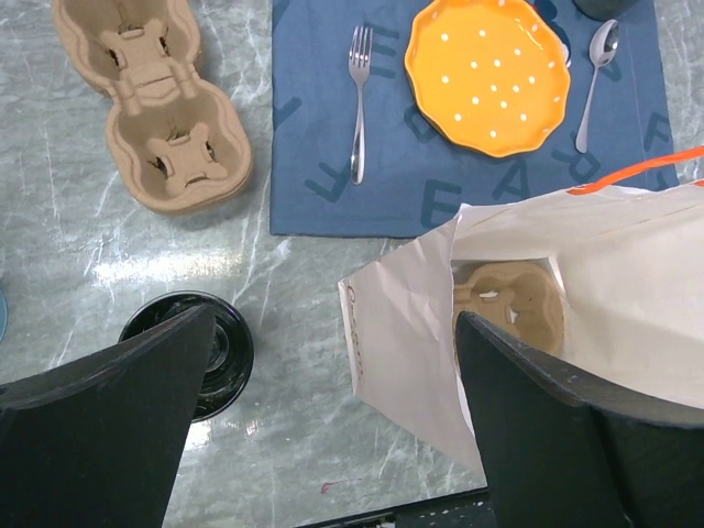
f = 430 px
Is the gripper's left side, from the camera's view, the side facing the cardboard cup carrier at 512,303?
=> no
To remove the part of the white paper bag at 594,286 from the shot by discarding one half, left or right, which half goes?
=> right
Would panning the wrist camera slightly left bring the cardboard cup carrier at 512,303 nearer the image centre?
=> no
